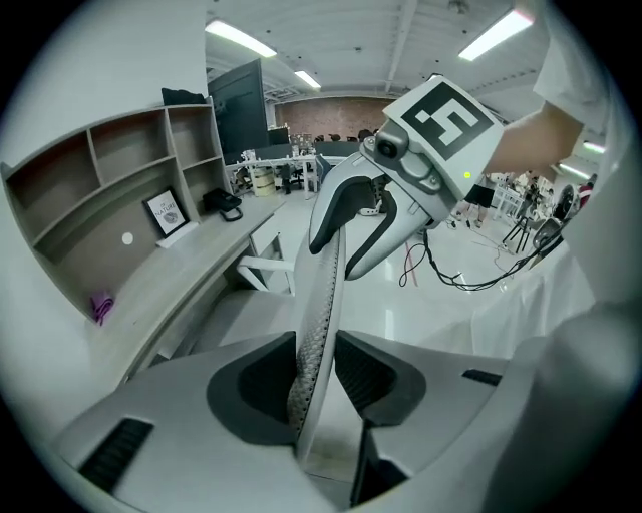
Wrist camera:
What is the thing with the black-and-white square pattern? It is a fiducial marker on another hand-held gripper.
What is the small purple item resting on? The desk on the left
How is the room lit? It is brightly lit by long ceiling lights.
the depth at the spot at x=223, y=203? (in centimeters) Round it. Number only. 69
